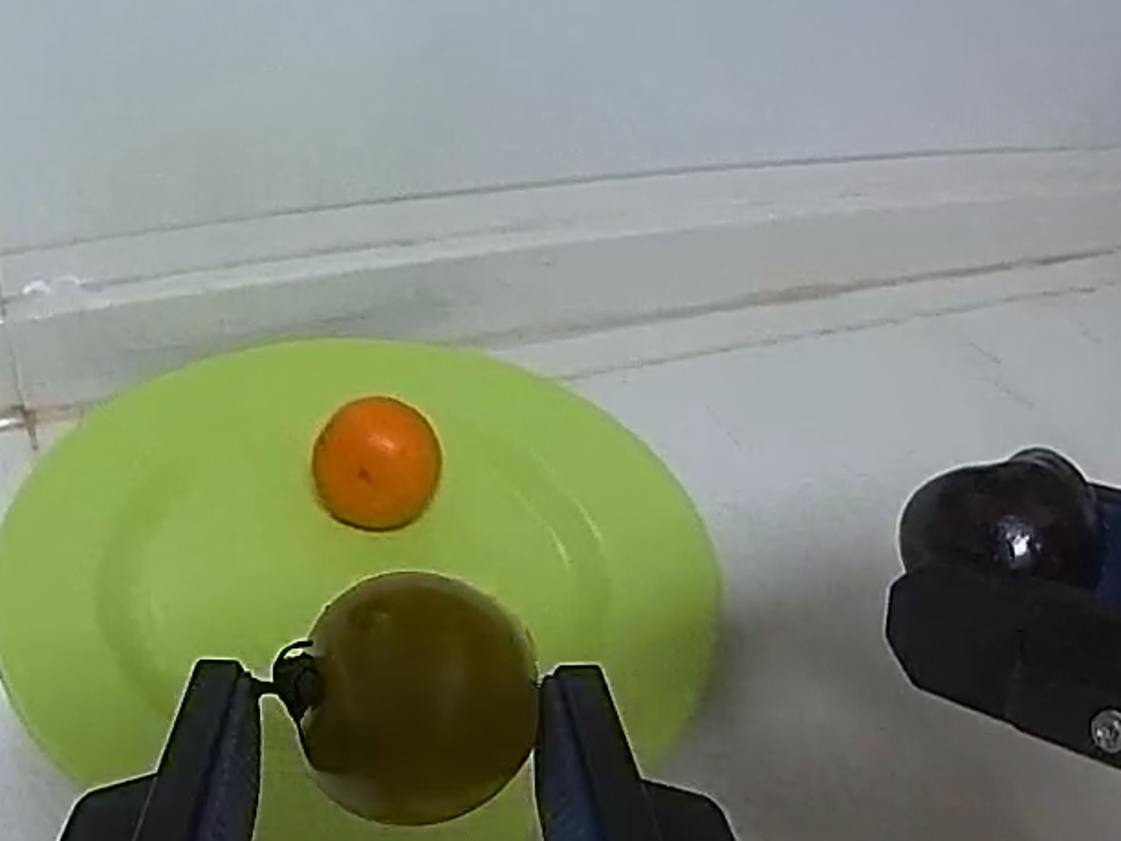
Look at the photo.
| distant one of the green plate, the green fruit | The green plate |
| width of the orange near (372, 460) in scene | 1.5 inches |
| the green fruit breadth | 1.0 inches |
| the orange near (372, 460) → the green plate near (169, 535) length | 2.8 inches |
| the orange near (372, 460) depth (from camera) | 13.4 inches |
